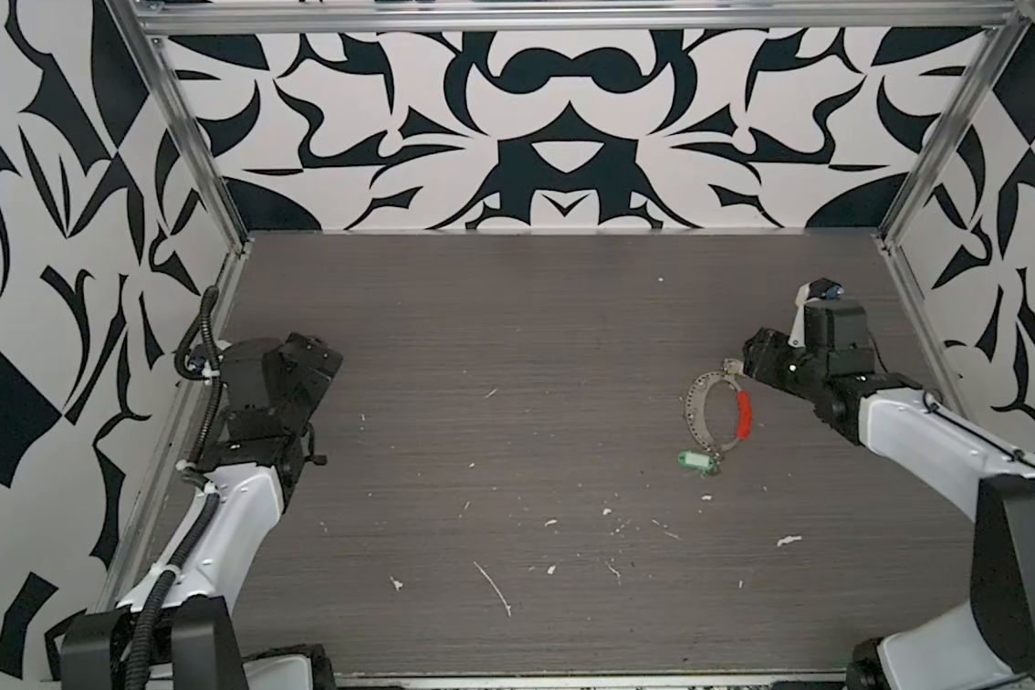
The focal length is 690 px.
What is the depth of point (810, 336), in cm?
75.7
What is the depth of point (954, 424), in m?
0.578
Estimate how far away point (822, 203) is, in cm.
123.4
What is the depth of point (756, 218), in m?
1.259
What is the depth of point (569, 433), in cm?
97.8
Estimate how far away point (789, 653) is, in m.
0.806
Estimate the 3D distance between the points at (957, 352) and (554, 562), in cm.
73.7
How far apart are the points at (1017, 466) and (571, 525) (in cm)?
52.6
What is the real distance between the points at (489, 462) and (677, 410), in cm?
28.2
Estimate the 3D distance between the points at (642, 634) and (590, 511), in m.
0.160
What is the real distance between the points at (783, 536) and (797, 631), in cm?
11.3
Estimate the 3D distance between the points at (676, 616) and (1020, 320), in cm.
62.7
